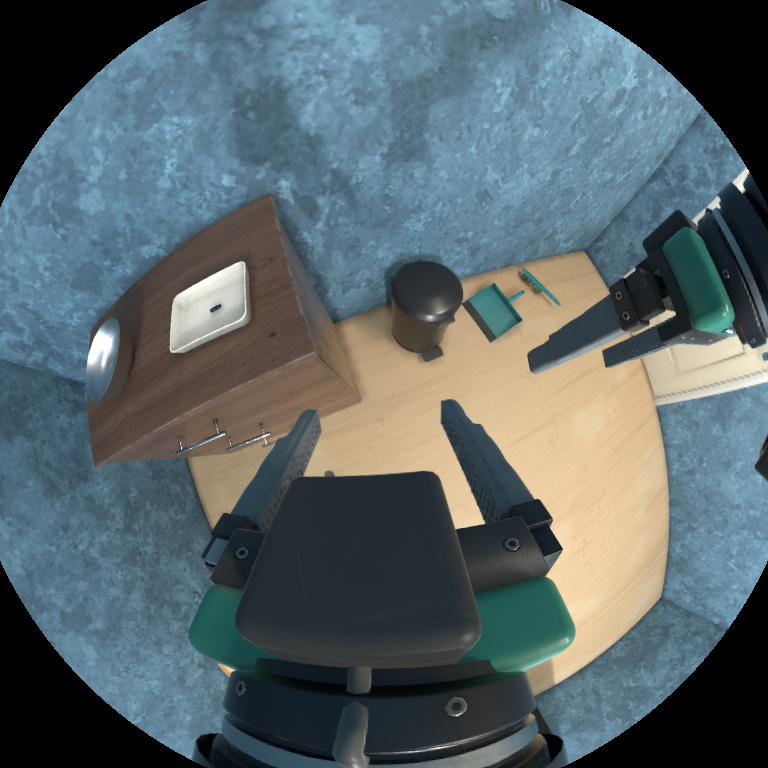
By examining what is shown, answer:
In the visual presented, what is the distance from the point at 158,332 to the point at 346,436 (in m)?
0.849

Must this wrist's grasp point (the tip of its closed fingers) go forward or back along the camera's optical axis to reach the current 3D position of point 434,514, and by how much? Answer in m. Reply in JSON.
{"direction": "back", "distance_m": 0.131}

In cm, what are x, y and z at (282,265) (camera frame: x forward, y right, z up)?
(37.3, -17.1, 19.9)

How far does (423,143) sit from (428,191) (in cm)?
17.5

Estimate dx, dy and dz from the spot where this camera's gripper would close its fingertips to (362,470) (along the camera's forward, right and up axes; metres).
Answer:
(0.894, -0.091, -0.354)

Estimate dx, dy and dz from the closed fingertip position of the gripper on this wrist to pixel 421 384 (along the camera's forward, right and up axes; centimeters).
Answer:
(95.3, 16.9, 1.9)

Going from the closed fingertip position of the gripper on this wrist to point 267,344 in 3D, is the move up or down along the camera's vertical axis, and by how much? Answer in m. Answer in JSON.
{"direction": "up", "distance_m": 0.080}

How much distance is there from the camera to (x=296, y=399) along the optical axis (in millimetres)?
590

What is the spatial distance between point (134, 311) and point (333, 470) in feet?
3.133

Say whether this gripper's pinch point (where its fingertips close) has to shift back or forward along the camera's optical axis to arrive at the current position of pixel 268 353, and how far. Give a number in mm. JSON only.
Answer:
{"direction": "forward", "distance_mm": 179}

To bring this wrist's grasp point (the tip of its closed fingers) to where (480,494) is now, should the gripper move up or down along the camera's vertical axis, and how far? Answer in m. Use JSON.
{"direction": "down", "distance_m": 0.023}

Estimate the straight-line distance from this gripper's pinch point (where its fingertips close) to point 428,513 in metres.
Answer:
0.131

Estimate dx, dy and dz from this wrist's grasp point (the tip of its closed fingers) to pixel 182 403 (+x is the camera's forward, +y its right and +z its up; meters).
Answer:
(0.170, -0.339, -0.012)

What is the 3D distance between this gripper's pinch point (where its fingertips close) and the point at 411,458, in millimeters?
954

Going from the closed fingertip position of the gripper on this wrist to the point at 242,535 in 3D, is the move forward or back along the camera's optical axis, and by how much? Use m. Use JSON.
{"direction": "back", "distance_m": 0.113}

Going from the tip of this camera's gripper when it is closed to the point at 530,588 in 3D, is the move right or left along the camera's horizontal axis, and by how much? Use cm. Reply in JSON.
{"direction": "right", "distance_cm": 3.3}

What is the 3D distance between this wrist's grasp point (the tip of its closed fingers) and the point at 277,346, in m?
0.248

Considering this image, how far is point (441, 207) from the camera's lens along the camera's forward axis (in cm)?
66.0

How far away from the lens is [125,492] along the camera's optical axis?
0.586 meters

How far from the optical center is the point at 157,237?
0.346 m
